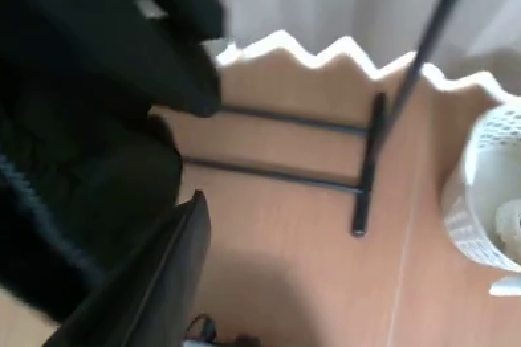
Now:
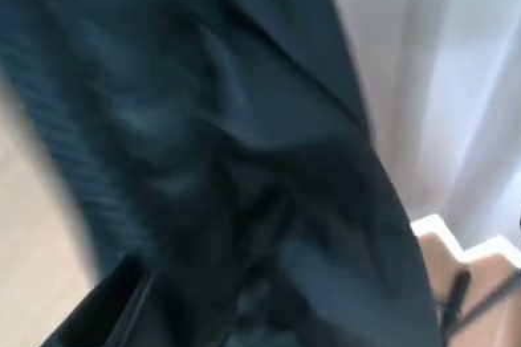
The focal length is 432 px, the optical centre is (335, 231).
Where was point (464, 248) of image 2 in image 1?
[378, 66]
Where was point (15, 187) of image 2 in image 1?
out of view
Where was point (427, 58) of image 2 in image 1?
out of view
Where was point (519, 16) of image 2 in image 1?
out of view
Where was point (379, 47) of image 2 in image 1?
out of view
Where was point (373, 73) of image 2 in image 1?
out of view
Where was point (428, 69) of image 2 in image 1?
out of view
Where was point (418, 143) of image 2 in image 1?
out of view
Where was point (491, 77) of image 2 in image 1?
out of view
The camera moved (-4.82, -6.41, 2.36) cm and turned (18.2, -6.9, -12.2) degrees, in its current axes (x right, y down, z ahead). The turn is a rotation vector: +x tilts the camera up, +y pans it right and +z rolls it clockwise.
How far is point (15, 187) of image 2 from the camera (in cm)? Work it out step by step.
In image 1: out of view, so can't triangulate
Depth: about 138.1 cm
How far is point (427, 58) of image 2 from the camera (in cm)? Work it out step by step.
In image 1: out of view, so can't triangulate
Depth: about 71.8 cm
